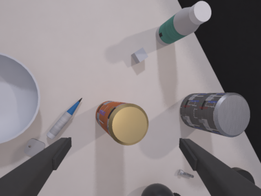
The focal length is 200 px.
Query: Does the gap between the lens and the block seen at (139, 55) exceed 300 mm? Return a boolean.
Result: true
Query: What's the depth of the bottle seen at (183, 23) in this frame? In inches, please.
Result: 12.2 in
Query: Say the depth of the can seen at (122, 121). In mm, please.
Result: 238 mm
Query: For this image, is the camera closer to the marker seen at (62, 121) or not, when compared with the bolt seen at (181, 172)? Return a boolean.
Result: true
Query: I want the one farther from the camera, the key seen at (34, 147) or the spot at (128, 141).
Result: the key seen at (34, 147)
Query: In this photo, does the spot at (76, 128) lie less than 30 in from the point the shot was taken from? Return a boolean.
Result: true
